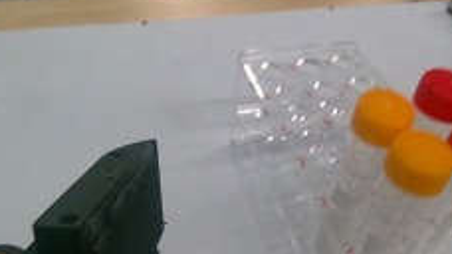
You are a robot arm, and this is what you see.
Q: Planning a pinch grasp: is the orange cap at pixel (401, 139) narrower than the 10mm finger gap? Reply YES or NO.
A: NO
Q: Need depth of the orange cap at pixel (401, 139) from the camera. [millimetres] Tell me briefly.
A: Roughly 143mm from the viewpoint.
